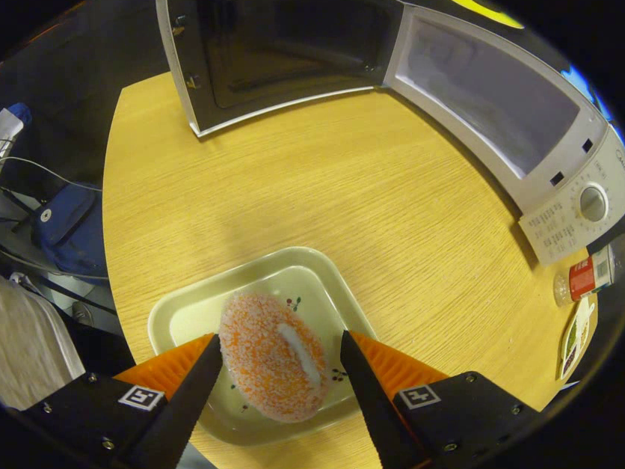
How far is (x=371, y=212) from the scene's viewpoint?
21.3 centimetres

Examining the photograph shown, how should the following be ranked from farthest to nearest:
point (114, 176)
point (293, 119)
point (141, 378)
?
1. point (293, 119)
2. point (114, 176)
3. point (141, 378)

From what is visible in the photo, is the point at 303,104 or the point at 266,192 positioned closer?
the point at 266,192

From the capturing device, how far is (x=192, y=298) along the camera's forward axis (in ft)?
0.503

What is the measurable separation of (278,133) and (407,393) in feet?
0.915

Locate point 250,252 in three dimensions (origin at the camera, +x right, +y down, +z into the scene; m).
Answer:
(-0.047, 0.016, 0.179)

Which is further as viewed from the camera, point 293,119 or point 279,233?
point 293,119

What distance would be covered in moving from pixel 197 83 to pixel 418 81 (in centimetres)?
37.4

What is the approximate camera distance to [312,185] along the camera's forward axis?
217 mm

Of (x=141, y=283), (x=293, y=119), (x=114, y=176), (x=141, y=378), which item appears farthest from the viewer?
(x=293, y=119)

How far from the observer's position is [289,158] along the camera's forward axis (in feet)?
0.759

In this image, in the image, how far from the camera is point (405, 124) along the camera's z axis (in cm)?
30.4

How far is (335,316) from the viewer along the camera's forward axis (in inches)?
6.61

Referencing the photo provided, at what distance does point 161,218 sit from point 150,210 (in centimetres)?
1.8

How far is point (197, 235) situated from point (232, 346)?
0.105 m

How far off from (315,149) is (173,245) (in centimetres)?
17.8

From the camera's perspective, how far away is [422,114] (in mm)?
334

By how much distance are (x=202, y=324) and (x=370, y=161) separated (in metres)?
0.238

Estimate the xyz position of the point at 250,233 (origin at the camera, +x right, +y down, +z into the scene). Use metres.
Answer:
(-0.050, -0.001, 0.186)

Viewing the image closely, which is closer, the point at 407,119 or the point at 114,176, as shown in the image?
the point at 114,176

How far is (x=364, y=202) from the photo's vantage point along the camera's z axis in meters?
0.218

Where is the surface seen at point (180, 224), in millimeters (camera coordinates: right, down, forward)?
(-111, -11, 180)

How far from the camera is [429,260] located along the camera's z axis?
19.9 cm
